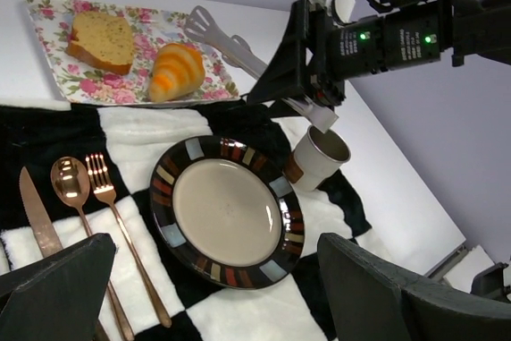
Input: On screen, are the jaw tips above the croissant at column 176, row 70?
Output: no
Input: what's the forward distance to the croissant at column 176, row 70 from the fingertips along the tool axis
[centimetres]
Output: 38.8 centimetres
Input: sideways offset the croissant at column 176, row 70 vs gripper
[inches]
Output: left by 2.7 inches
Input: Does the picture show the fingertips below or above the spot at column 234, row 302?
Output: above
